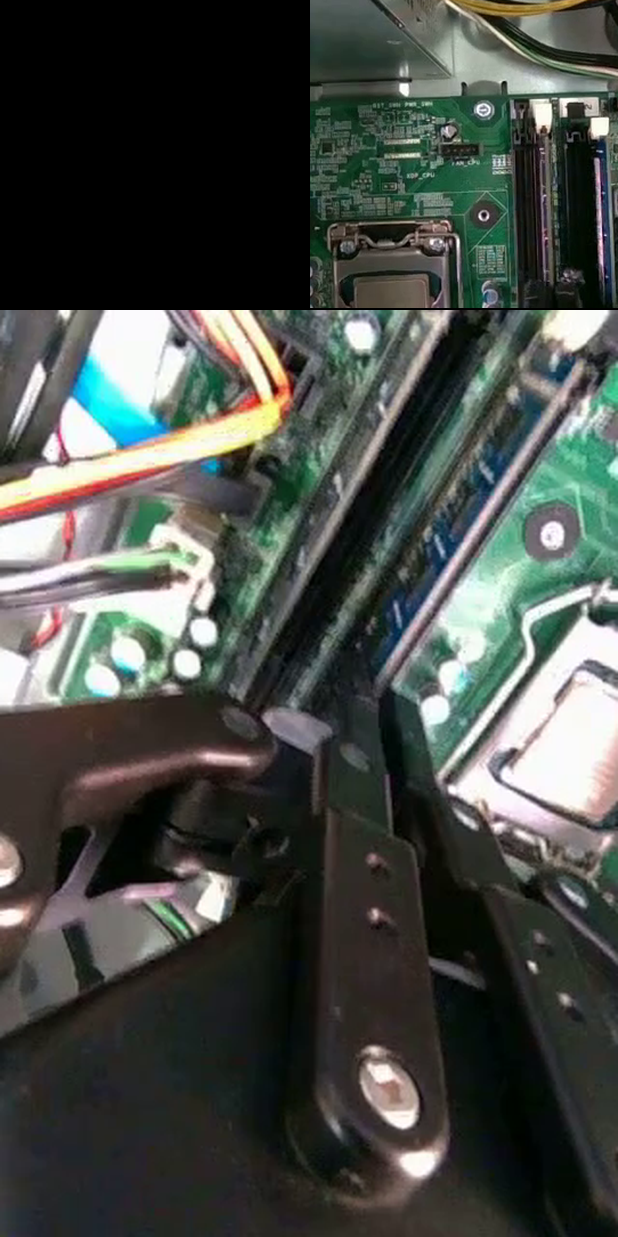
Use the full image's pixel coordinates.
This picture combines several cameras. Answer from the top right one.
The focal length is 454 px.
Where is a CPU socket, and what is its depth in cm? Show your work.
Position in the image: (391, 300)
Opposite edges: (334, 298), (462, 289)
Size in pixels = √((462 − 334)² + (298 − 289)²) = 128 px
Real size ≈ 5.1 cm
Depth = focal length × real size / size in pixels = 454 × 5.1 / 128 = 18.1 cm
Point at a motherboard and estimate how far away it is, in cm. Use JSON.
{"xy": [363, 176], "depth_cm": 18.6}
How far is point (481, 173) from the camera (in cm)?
18.7
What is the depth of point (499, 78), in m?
0.198
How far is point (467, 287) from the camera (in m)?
0.185
